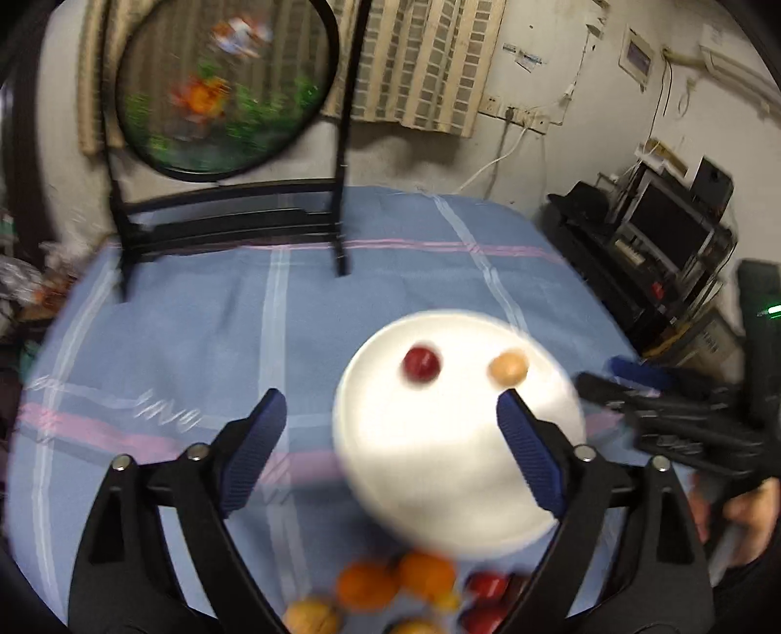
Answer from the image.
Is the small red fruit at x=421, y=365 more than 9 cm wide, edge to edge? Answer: no
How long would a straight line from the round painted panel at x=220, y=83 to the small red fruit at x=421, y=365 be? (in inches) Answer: Roughly 15.5 in.
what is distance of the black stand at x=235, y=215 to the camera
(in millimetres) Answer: It's about 371 mm away.
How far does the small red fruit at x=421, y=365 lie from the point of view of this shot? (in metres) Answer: About 0.273 m from the camera.
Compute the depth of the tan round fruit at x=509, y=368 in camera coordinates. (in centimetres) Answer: It's 29.6 cm away.
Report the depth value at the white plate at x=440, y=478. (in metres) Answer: The depth is 0.232 m.
